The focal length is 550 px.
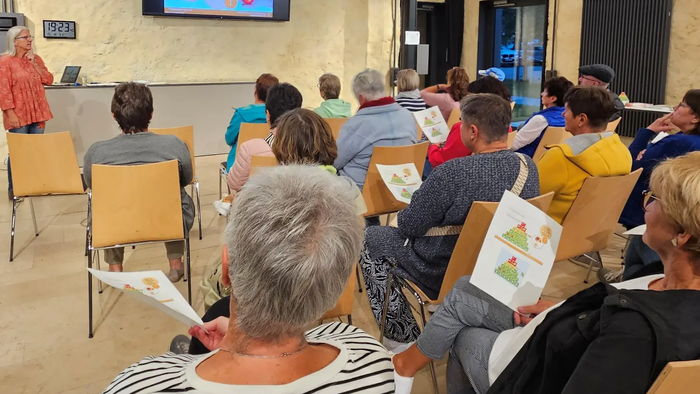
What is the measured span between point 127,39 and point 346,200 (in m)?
7.00

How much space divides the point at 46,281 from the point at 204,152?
4.07 m

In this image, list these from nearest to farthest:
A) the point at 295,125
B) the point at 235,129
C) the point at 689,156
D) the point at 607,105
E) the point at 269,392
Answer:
the point at 269,392
the point at 689,156
the point at 295,125
the point at 607,105
the point at 235,129

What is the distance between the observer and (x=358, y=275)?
3.39 m

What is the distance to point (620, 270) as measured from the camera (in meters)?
3.36

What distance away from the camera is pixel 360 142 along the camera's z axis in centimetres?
334

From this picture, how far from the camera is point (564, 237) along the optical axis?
2.52 meters

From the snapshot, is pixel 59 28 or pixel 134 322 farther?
pixel 59 28

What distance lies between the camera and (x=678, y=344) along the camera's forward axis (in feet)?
3.49

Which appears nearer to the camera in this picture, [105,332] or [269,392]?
[269,392]

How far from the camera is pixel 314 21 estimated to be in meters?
8.38

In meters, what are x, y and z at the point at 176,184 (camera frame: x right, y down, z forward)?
(-0.86, -0.06, 2.74)

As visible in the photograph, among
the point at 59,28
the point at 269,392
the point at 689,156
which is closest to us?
the point at 269,392

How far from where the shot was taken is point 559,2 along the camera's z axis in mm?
7736

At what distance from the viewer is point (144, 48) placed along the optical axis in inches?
285

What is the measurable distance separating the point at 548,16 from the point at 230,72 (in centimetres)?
474

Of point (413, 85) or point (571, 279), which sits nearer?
point (571, 279)

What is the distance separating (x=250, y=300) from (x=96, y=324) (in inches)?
86.6

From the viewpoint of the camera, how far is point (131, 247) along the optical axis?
13.0 ft

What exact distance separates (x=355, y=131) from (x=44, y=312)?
77.9 inches

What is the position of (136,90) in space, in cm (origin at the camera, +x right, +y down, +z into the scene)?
(-114, -57, 296)

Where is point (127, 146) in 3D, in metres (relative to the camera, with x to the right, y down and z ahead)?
(-1.16, -0.26, 2.88)

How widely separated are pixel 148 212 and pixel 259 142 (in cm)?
69
